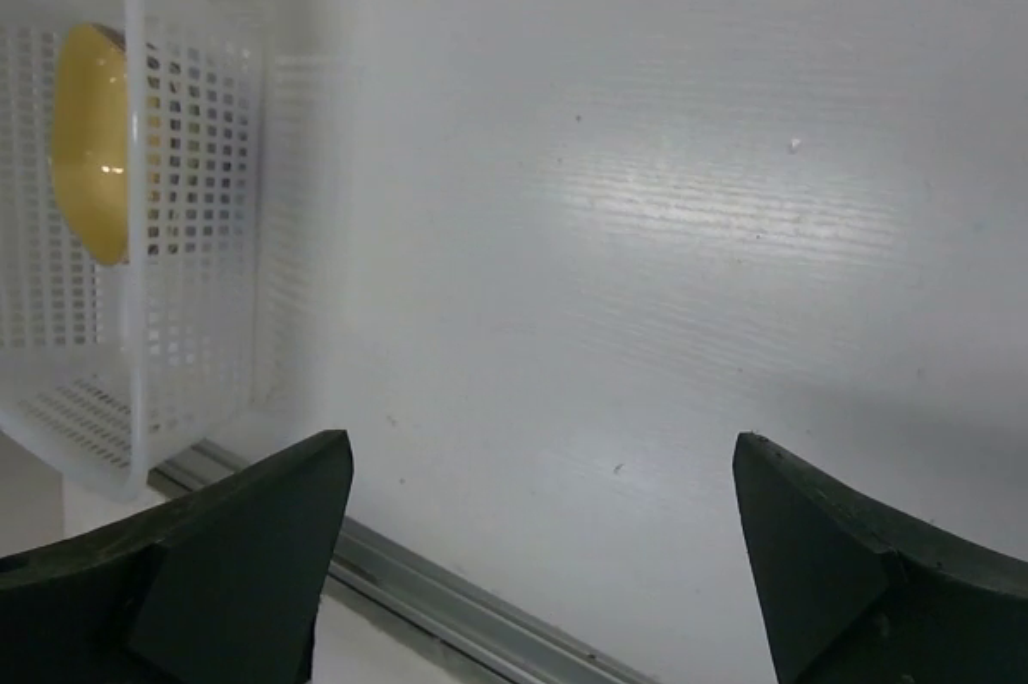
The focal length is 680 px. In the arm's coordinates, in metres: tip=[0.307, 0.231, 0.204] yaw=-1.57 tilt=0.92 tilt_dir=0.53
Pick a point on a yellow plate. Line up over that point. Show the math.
Yellow plate: at (90, 91)
Going straight down, the gripper lands at: (778, 367)
Error right in the image ≈ -0.404 m
Error up in the image ≈ 0.156 m
Image right, in the arm's axes = (cos(yaw), sin(yaw)) = (cos(-1.57), sin(-1.57)) = (0.001, -1.000)
Image up, in the arm's axes = (-sin(yaw), cos(yaw)) = (1.000, 0.001)
Move = error right × image right + error up × image up = -0.404 × (0.001, -1.000) + 0.156 × (1.000, 0.001) = (0.156, 0.404) m
Target = tip + move = (0.307, 0.231) + (0.156, 0.404) = (0.463, 0.635) m
Distance to move = √(0.156² + 0.404²) = 0.433 m
Lined up already (within 0.02 m)? 0.433 ≥ 0.02, so no
